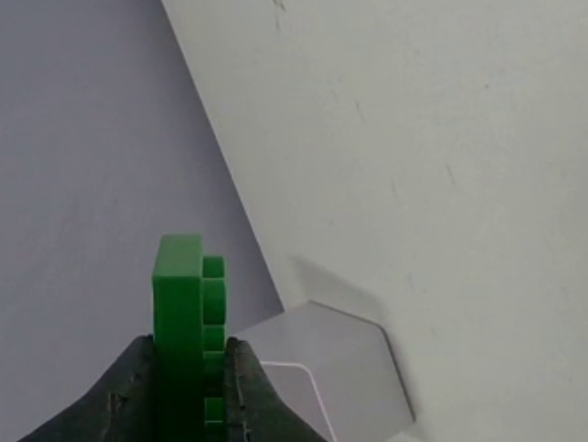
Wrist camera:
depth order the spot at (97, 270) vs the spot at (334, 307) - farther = spot at (97, 270)
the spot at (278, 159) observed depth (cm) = 60.5
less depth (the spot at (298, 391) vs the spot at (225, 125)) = spot at (298, 391)
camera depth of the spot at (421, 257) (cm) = 45.9
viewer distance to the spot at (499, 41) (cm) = 32.5
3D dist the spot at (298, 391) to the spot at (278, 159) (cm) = 19.6
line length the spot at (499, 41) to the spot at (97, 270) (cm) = 51.8
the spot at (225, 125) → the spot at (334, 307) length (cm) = 20.7
